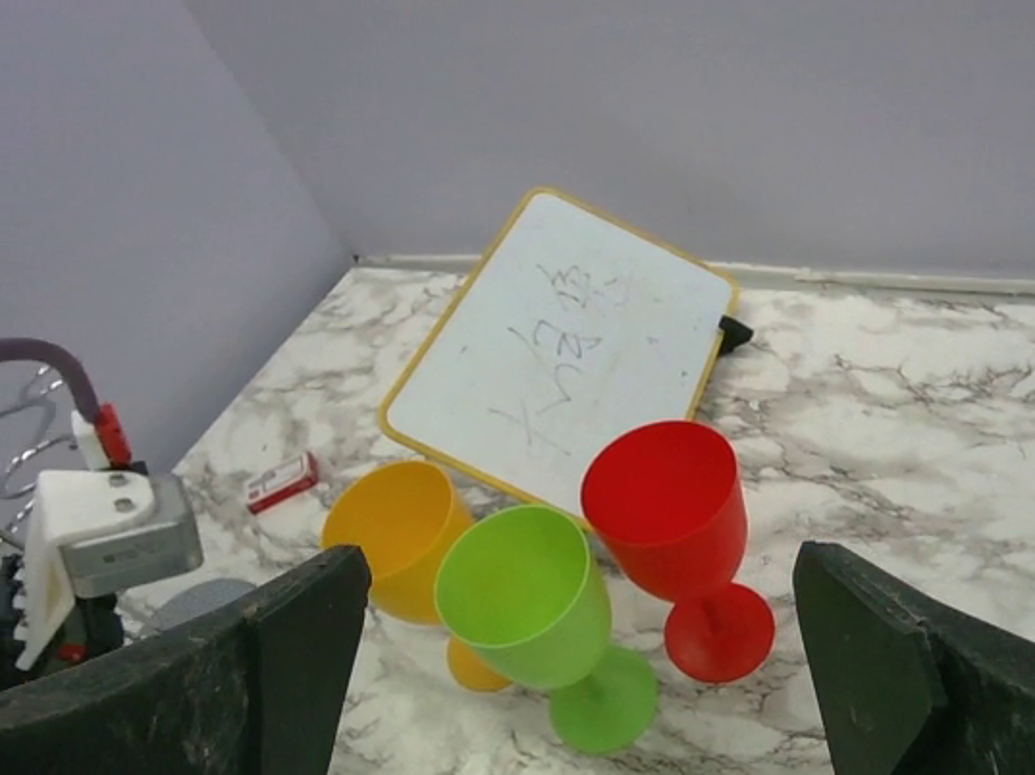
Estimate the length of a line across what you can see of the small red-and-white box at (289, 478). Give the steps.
True span ≈ 7.6 cm
Edge pixels: (245, 500), (317, 465)
Span in pixels = √((317 - 245)² + (500 - 465)²) = 80 px
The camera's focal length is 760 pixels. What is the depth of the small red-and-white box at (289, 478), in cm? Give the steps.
Depth = focal length × true span / span in pixels = 760 × 7.6 / 80 = 72.2 cm
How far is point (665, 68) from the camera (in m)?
0.631
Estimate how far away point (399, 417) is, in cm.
53.5
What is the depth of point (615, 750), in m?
0.481
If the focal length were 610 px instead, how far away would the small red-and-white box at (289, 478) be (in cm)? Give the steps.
Depth = focal length × true span / span in pixels = 610 × 7.6 / 80 = 58.0 cm
